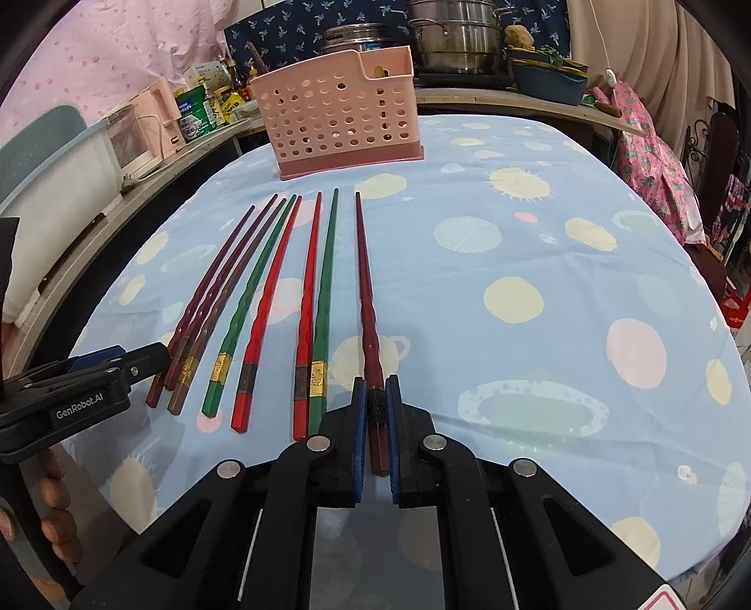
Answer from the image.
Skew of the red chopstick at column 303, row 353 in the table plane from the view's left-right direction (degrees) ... 90
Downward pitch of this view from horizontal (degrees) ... 47
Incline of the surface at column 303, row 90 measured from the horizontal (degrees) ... 89
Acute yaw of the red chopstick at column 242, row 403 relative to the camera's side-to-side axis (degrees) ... 81
